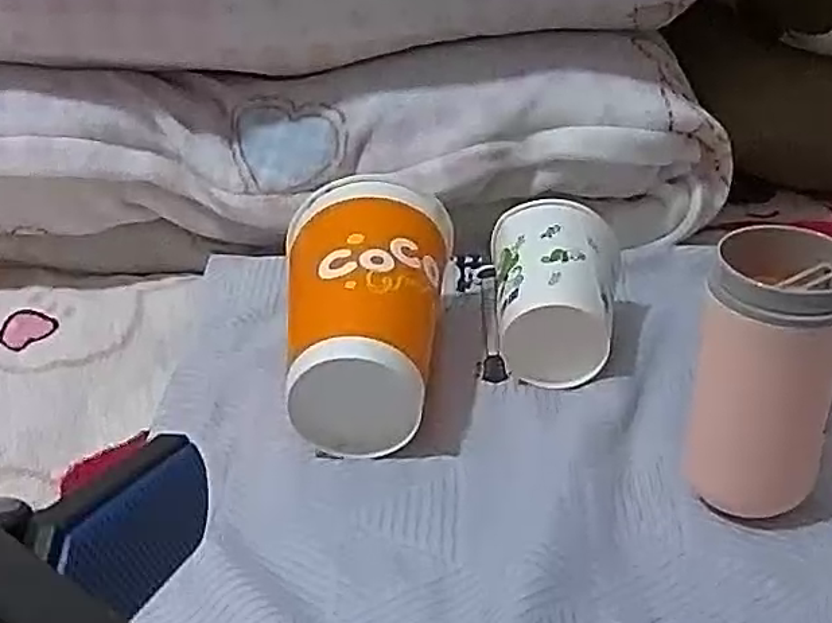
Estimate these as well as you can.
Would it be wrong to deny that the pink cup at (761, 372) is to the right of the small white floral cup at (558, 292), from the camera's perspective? yes
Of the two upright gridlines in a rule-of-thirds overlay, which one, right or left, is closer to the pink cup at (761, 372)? right
